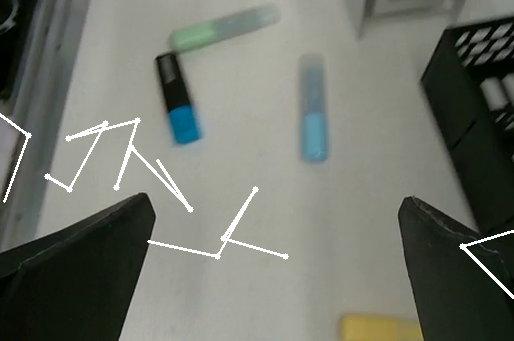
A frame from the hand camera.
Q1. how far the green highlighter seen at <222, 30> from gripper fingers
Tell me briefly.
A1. From the end effector fingertips to the green highlighter seen at <222, 30> it is 34.8 cm.

